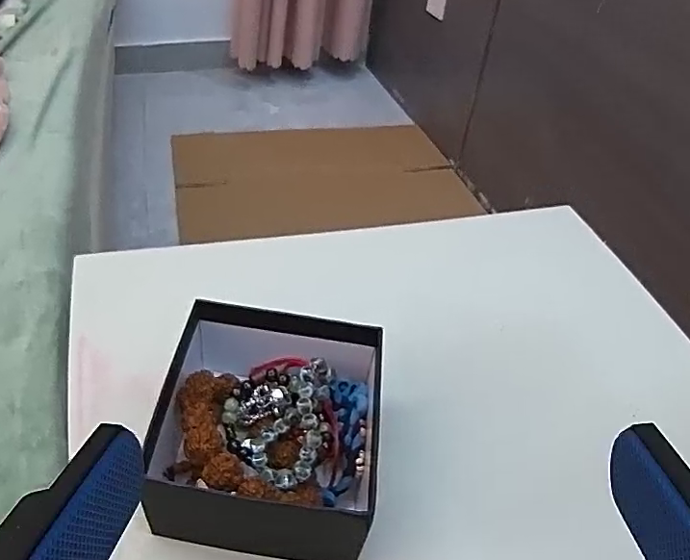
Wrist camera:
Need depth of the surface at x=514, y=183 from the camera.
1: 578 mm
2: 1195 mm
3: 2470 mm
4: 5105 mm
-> 2
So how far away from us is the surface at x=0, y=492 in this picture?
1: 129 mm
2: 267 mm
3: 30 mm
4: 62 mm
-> 2
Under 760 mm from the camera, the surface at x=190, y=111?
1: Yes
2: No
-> 2
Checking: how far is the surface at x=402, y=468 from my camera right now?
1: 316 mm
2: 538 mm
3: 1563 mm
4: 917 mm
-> 1
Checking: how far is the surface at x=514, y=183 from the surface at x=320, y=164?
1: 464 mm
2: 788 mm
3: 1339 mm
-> 1
